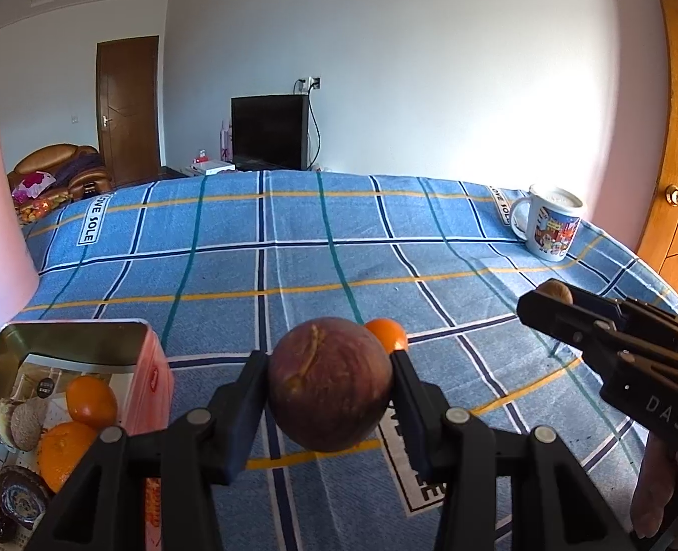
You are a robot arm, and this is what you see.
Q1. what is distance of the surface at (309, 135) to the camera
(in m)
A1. 1.632

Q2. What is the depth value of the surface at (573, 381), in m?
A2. 0.186

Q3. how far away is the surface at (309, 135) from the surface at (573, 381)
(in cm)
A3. 173.6

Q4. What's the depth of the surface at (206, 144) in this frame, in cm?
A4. 261.8

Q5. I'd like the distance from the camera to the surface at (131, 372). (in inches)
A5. 6.6

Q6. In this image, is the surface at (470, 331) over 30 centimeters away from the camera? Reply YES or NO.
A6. NO

